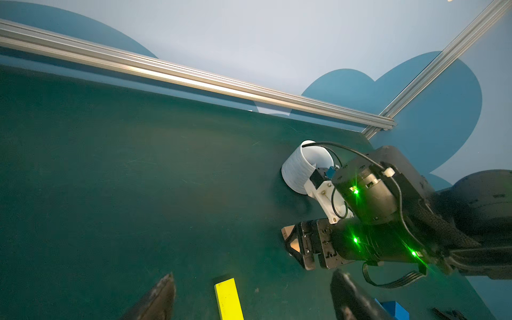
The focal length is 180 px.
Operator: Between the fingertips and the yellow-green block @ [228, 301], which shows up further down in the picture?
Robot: The yellow-green block @ [228, 301]
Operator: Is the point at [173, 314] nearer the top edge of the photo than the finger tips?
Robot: No
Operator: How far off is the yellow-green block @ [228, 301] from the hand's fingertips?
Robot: About 20.6 centimeters
